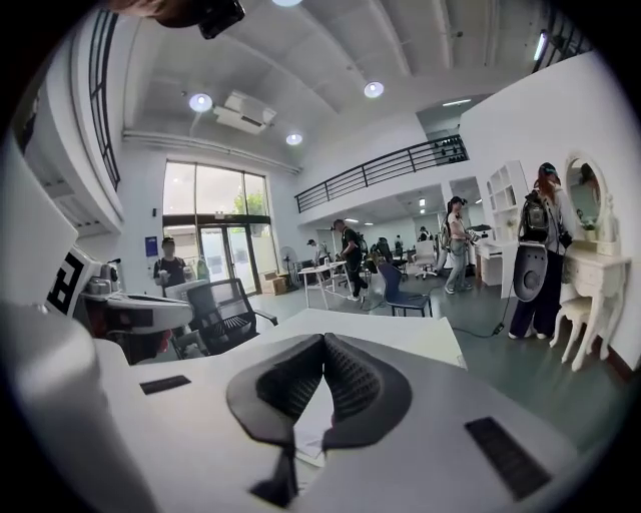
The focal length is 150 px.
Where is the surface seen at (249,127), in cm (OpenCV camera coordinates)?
(-245.3, -423.1, 374.5)

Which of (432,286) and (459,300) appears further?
(432,286)

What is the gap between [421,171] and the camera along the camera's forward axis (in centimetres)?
382.2

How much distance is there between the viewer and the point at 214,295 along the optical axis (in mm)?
1197

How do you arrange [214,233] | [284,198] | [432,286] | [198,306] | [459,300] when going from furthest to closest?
[284,198] > [214,233] > [432,286] > [459,300] > [198,306]

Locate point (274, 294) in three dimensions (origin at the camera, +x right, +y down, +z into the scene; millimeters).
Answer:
(-1664, 1192, 4808)

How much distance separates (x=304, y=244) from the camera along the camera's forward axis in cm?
674.5

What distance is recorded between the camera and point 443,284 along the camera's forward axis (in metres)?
2.89

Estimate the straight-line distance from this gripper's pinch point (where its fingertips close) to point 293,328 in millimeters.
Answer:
689

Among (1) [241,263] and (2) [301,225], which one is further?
(2) [301,225]

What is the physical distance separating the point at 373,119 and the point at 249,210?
5680 millimetres

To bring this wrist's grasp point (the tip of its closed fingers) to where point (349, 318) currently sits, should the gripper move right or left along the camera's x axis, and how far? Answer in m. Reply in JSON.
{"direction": "right", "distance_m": 0.125}

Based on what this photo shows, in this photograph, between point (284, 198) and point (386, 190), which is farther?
point (284, 198)

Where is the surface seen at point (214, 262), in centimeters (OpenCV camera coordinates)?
(-344.7, 12.7, 414.0)

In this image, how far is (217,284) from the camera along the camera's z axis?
4.103 feet

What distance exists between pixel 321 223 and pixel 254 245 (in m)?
3.40

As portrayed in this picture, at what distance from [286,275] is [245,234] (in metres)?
2.07

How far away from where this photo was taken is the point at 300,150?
6132 mm

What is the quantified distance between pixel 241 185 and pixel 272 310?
15.079 feet

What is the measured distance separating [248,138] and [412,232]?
8.01m

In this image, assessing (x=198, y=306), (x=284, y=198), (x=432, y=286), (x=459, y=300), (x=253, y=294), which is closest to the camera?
(x=198, y=306)

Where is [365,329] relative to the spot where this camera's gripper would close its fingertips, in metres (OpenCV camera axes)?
(0.172, 0.245, 0.487)

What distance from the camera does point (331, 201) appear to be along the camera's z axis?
5.63 m

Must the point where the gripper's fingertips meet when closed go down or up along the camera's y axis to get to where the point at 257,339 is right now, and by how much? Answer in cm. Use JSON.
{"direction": "down", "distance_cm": 32.9}

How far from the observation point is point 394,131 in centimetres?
407.0

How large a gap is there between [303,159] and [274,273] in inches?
202.47

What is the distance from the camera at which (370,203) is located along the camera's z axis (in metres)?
5.08
